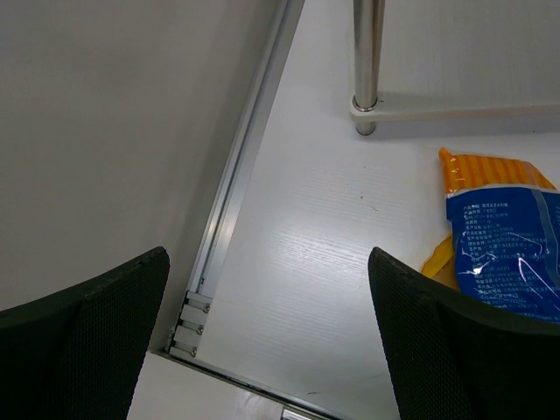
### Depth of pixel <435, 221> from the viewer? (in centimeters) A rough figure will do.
Approximately 42 cm

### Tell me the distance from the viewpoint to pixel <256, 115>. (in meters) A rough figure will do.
Approximately 0.51 m

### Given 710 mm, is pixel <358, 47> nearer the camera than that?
Yes

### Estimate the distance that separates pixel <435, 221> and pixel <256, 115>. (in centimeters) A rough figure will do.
Approximately 29 cm

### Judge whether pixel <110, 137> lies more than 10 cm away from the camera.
Yes

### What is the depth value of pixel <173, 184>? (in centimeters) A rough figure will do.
Approximately 45 cm

